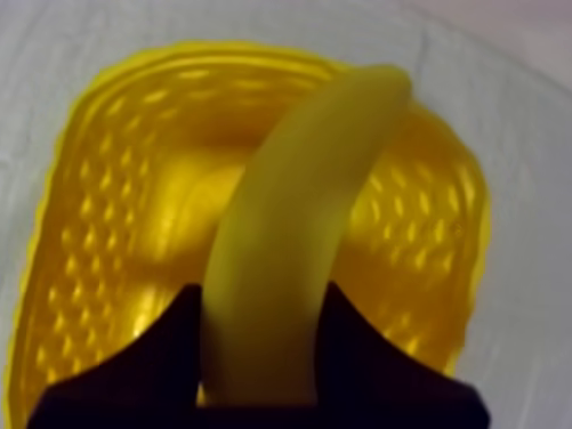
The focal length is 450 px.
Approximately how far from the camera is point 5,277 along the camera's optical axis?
0.244 metres

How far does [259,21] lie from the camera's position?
27.4 cm

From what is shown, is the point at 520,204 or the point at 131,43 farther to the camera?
the point at 520,204

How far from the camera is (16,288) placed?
244 mm

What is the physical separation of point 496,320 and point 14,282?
0.328m

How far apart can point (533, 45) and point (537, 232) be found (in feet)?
0.468

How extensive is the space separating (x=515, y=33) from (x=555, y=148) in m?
0.095

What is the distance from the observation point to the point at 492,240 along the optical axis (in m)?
0.287

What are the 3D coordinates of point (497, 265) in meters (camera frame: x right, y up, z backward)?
(0.149, -0.036, -0.287)

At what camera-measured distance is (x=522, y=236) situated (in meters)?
0.291

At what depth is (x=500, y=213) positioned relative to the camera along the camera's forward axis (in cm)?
28.9

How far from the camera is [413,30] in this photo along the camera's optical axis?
28.9 cm

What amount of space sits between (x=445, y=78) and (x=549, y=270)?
0.164 meters

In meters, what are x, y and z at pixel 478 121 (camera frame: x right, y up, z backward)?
(0.138, 0.066, -0.291)

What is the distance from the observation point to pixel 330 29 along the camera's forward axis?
0.280 metres

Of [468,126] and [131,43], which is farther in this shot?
[468,126]

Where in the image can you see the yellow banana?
[303,218]

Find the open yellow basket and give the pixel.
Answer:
[97, 241]

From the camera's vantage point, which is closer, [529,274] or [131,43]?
[131,43]
